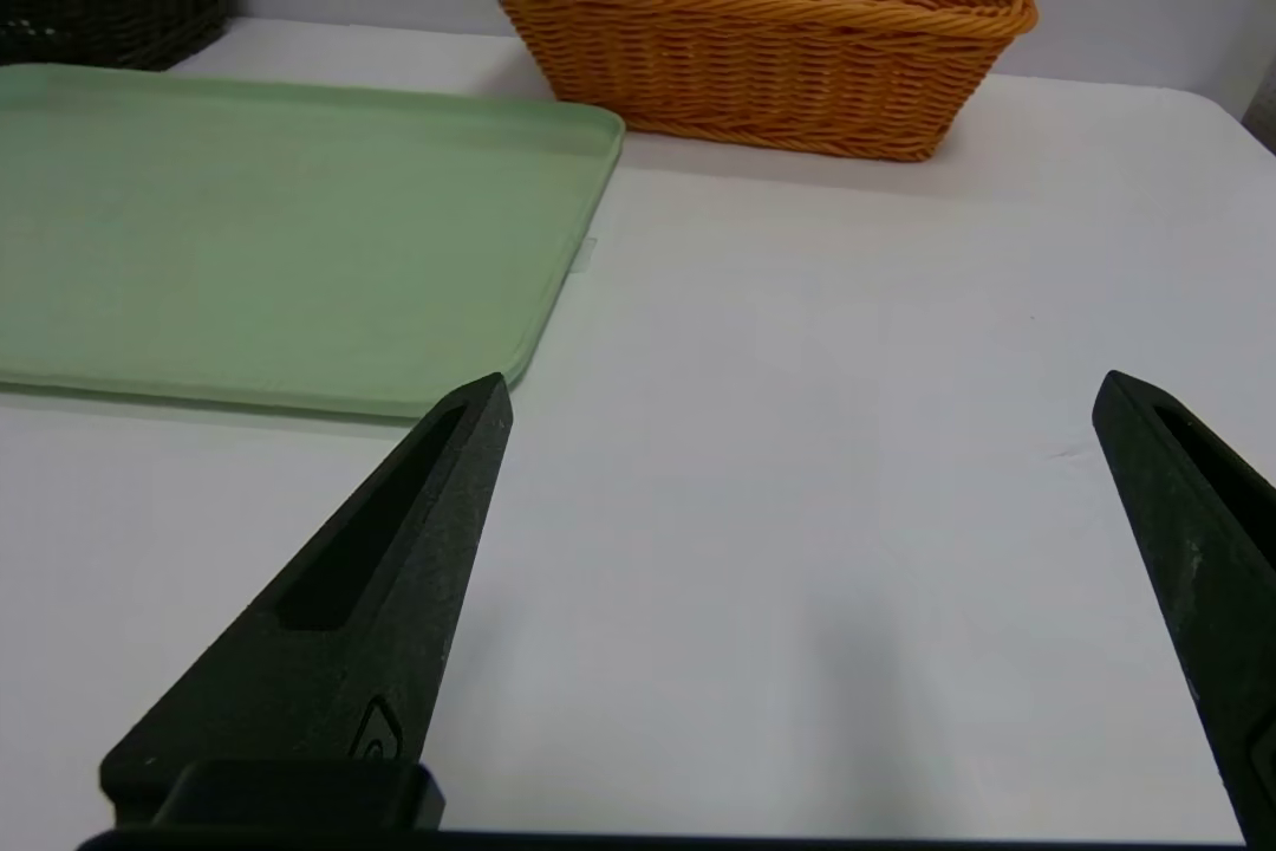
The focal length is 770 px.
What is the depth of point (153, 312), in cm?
30.2
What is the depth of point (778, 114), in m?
0.43
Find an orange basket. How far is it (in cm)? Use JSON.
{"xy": [840, 78], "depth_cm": 40.1}
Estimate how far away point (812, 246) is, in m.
0.37
